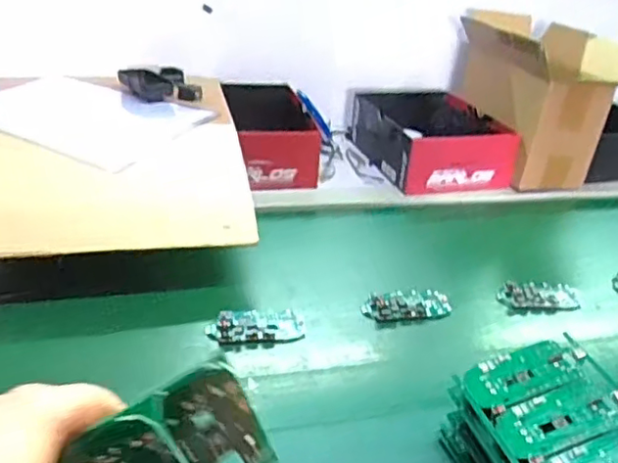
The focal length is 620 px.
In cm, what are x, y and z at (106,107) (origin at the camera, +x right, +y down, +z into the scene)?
(-28.8, -17.7, 90.3)

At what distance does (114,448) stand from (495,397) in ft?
0.944

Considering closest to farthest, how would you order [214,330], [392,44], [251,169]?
[214,330] < [251,169] < [392,44]

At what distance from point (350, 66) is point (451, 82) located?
0.187 metres

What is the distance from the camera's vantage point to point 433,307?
2.241ft

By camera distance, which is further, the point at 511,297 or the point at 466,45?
the point at 466,45

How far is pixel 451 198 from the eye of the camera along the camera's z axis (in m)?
0.962

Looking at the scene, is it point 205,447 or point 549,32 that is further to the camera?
point 549,32

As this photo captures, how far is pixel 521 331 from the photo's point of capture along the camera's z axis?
685 millimetres

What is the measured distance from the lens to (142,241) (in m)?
0.669

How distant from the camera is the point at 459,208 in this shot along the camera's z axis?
97.5 centimetres

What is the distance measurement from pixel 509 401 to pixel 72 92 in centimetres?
76.4

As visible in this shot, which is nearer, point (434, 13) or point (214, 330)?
point (214, 330)

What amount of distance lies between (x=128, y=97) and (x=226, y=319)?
0.456 metres

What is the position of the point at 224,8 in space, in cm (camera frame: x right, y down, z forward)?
(-13.3, -35.5, 101.0)

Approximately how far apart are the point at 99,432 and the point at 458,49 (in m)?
0.978

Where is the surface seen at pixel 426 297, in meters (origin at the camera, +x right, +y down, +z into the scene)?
(0.136, 0.076, 0.704)

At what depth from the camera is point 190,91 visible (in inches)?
36.59

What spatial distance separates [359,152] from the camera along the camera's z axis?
105.2 cm

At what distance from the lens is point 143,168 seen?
0.731 metres

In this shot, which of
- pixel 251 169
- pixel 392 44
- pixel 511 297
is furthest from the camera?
pixel 392 44

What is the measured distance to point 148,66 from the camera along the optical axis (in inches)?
39.92

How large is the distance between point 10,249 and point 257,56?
550 mm
